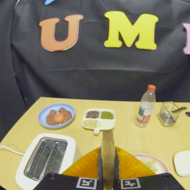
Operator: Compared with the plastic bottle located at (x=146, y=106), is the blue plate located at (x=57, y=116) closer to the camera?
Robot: no
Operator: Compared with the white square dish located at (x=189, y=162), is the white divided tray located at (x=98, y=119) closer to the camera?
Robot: no
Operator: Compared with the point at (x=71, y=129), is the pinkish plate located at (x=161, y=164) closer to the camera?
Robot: yes
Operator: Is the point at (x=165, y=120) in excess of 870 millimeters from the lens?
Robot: no
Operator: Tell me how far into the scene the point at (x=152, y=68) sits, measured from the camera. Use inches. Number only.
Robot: 28.6
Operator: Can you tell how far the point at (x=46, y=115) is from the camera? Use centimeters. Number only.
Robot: 59.3
